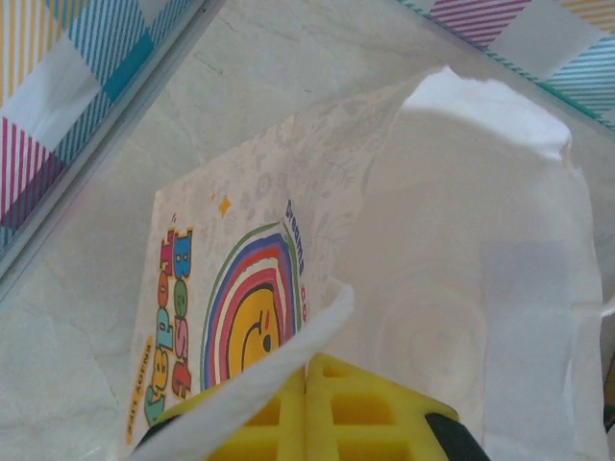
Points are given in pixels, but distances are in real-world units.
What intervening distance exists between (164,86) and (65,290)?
22.9 centimetres

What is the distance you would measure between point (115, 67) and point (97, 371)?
12.37 inches

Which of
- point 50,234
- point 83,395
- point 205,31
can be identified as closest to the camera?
point 83,395

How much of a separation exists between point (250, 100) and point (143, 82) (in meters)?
0.13

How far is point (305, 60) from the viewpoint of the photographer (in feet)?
1.42

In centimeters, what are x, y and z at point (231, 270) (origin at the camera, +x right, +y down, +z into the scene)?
(-3.1, 1.7, 16.7)

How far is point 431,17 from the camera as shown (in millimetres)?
481

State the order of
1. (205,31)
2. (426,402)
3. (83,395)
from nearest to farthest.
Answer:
(426,402), (83,395), (205,31)

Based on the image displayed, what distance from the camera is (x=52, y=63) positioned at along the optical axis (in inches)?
12.76

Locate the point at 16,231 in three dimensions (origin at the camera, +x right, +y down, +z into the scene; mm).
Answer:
(-289, 0, 378)

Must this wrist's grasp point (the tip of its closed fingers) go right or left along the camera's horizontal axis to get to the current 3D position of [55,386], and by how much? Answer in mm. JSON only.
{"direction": "left", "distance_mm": 224}

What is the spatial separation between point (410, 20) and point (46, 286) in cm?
50.2

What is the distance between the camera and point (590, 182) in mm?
463

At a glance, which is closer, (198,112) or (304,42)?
(198,112)

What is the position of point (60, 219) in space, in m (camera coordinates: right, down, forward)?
(-0.242, -0.012, 0.374)

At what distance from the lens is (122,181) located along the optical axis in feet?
1.24

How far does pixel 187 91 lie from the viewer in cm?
40.5

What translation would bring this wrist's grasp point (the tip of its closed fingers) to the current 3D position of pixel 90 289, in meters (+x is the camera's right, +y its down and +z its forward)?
(-0.202, 0.020, 0.264)

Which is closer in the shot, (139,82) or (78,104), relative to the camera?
(78,104)

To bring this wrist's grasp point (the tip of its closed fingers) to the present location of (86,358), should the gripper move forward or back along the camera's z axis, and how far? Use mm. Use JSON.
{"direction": "forward", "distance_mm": 253}

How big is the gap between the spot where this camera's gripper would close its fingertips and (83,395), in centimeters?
33.7

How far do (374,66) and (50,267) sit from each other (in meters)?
0.41

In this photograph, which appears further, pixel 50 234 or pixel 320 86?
pixel 320 86

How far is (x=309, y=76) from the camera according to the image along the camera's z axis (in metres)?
0.43

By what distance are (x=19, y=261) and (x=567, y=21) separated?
0.63 m

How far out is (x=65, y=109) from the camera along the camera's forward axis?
369 mm

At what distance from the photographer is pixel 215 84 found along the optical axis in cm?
41.1
